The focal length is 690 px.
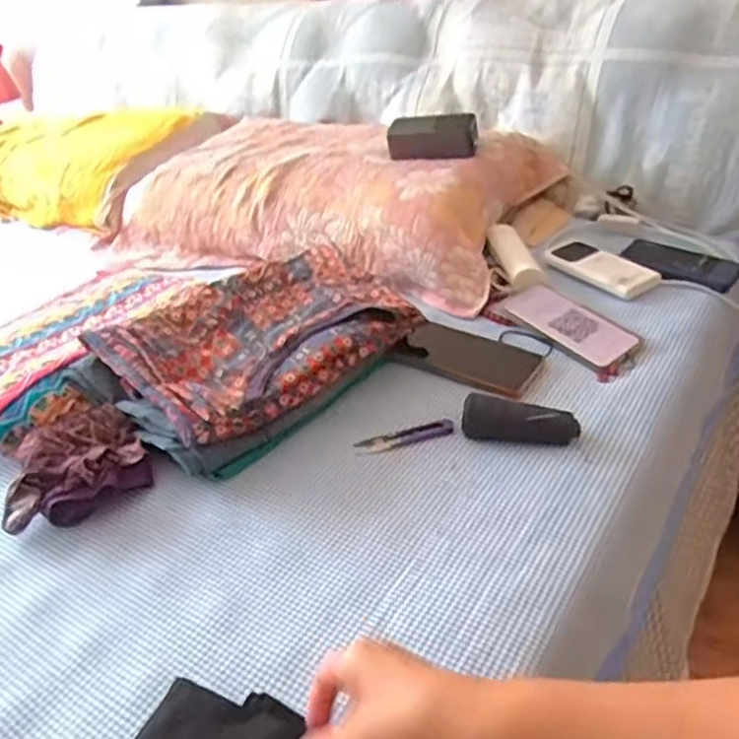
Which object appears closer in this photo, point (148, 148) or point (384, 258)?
point (384, 258)

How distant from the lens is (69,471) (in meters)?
0.628

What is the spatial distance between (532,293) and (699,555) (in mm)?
367

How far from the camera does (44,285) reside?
1.171 m

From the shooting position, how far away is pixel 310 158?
1095 mm

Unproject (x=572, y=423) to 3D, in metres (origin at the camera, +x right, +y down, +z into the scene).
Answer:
(0.194, 0.051, 0.661)

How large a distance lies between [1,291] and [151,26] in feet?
2.574

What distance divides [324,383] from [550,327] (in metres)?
0.286

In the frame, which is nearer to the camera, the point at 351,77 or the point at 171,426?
the point at 171,426

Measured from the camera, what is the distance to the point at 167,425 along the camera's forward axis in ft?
2.196

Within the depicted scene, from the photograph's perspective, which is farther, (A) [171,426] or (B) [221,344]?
(B) [221,344]

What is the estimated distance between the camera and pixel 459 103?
46.50 inches

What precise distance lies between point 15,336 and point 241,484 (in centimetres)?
37.9

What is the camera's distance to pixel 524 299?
849 millimetres

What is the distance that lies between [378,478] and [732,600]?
0.732 m

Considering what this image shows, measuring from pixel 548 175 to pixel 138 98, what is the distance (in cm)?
101.3

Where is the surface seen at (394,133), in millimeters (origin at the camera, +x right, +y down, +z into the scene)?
(37, -349, 1029)

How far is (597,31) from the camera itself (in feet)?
3.559

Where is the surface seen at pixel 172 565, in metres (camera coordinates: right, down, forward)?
(-0.168, 0.167, 0.593)

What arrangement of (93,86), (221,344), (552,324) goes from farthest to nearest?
(93,86)
(552,324)
(221,344)

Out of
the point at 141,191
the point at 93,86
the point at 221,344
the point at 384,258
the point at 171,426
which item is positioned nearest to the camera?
the point at 171,426

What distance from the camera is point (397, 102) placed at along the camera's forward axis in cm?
127.1

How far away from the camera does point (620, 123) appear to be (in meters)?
1.056
